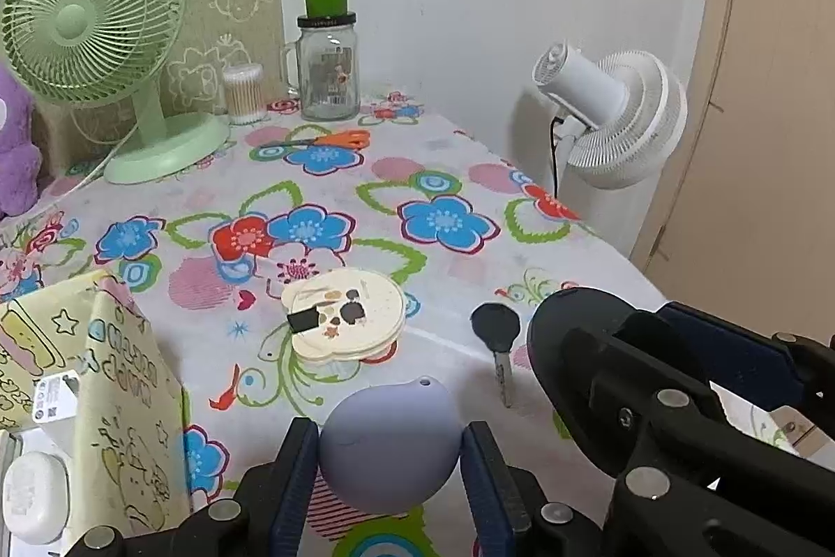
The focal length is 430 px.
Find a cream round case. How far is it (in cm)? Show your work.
Position in the image: (344, 314)
Endpoints: (292, 327), (404, 301)
Span in pixels = √((404 − 292)² + (327 − 301)²) = 115 px
Real span ≈ 7.1 cm
Distance from the camera = focal length × real span ÷ span in pixels = 430 × 7.1 ÷ 115 = 26.5 cm
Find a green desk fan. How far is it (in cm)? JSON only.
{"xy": [111, 49], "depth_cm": 27.6}
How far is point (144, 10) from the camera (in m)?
0.263
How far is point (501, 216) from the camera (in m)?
0.352
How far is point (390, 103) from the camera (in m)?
0.546
